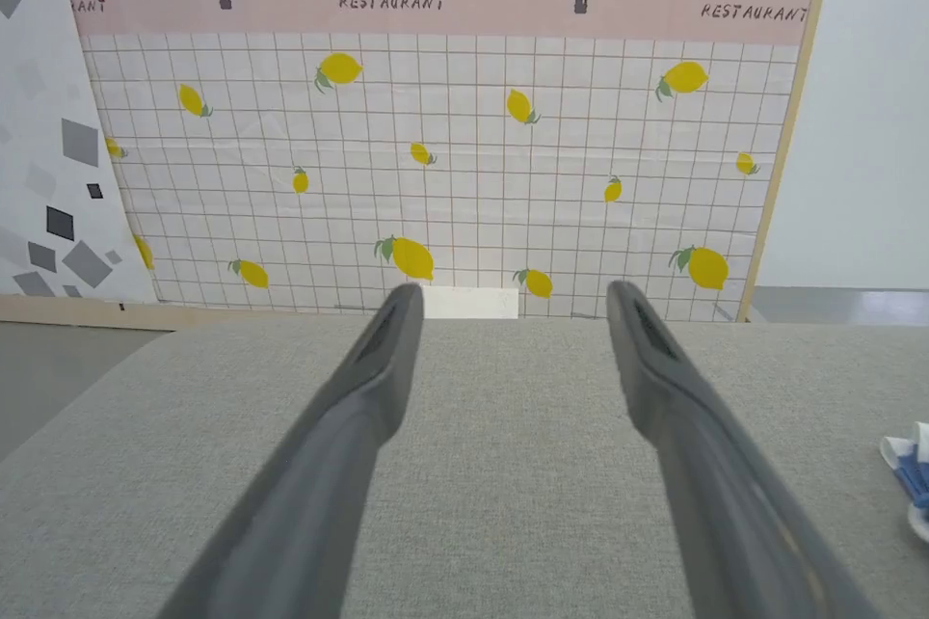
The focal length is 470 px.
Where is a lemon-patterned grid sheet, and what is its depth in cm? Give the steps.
Location: (350, 164)
Opposite edges: (117, 168), (769, 182)
Size in the image = sqrt((769 - 117)^2 + (182 - 168)^2) = 652 px
True size ≈ 122.3 cm
Depth = focal length * true size / size in the image = 470 * 122.3 / 652 = 88.2 cm
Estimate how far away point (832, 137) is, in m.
0.965
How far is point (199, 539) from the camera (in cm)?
23.1
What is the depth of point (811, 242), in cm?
106.3
